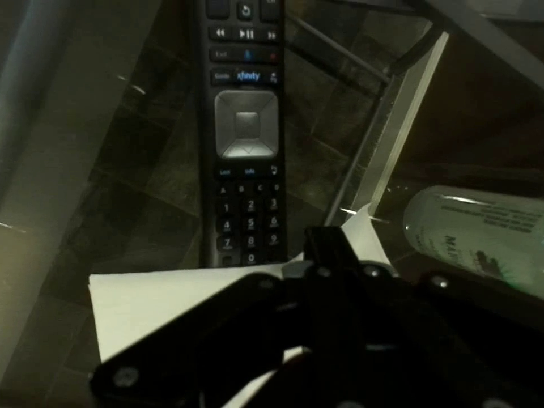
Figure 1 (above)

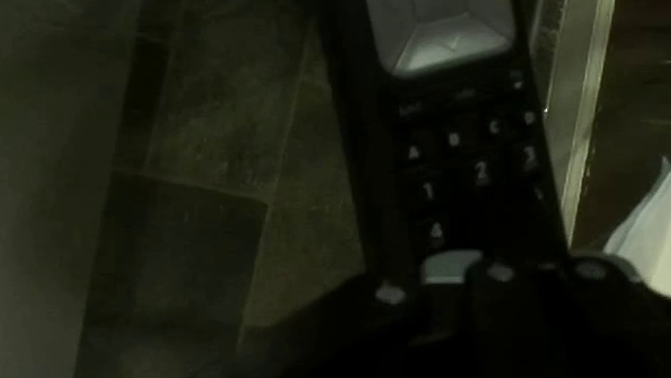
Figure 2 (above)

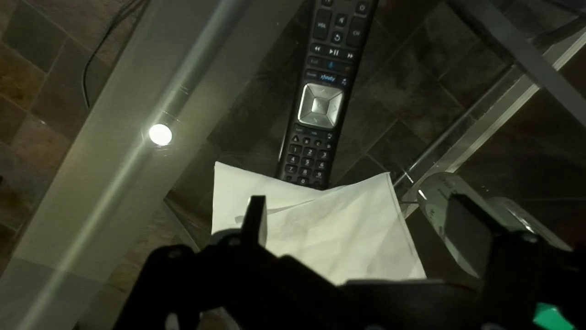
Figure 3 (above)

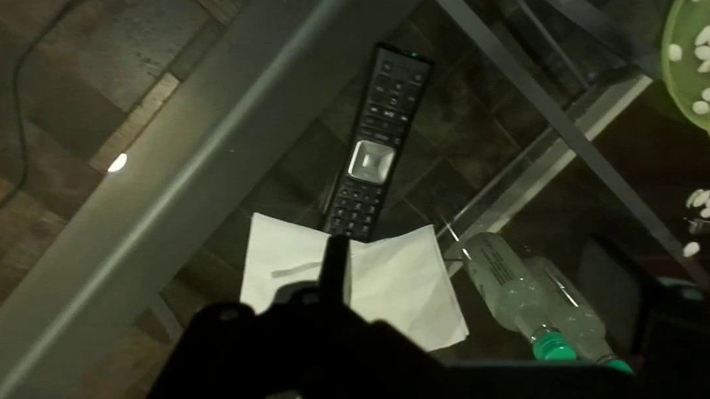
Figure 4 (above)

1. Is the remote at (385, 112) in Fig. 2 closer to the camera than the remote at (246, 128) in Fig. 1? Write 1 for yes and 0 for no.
1
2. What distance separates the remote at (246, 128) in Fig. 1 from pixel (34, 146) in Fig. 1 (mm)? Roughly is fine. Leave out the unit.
107
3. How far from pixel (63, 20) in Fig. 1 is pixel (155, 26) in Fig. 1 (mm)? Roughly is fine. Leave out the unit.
44
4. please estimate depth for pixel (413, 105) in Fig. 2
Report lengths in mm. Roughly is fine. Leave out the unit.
170
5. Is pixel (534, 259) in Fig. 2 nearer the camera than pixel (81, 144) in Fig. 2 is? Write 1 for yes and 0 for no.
1
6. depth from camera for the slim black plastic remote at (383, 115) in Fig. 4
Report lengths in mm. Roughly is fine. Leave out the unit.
396
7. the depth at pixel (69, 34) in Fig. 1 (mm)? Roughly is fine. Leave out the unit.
200
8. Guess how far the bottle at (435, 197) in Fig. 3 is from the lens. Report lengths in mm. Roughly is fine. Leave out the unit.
313
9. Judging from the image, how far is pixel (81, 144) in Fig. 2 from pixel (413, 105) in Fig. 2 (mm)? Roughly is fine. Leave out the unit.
71
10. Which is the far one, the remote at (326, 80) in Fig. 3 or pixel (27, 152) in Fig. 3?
pixel (27, 152) in Fig. 3
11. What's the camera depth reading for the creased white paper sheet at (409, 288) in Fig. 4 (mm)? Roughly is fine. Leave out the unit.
484
